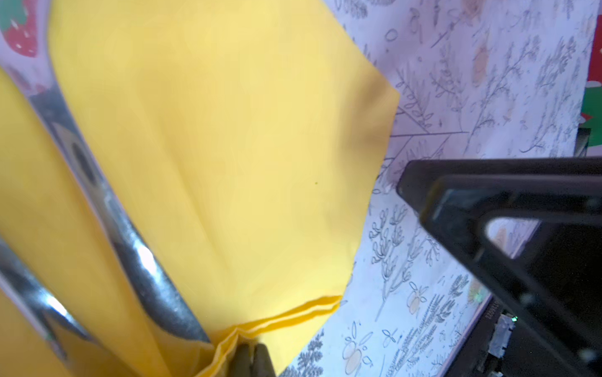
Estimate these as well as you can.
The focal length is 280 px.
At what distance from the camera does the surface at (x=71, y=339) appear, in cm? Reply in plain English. Relative to the camera, the surface at (x=71, y=339) sits at a depth of 5.4 cm.
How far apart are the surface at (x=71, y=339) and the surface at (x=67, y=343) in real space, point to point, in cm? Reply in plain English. The segment joining the surface at (x=71, y=339) and the surface at (x=67, y=343) has a length of 0.1 cm.
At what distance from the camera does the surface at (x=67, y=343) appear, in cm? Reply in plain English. The camera sees the surface at (x=67, y=343) at a depth of 5.4 cm.
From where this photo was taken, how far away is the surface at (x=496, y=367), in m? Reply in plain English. Relative to the camera, the surface at (x=496, y=367) sits at a depth of 0.293 m.
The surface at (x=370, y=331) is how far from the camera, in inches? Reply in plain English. The camera is separated from the surface at (x=370, y=331) by 6.1 in.
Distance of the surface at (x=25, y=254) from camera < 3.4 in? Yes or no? Yes
